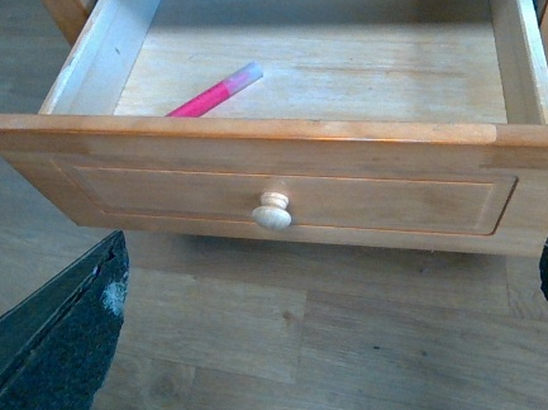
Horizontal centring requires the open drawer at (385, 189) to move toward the left.
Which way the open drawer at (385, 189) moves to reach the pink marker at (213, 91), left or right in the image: left.
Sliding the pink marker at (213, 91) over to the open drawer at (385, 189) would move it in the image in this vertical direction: down.
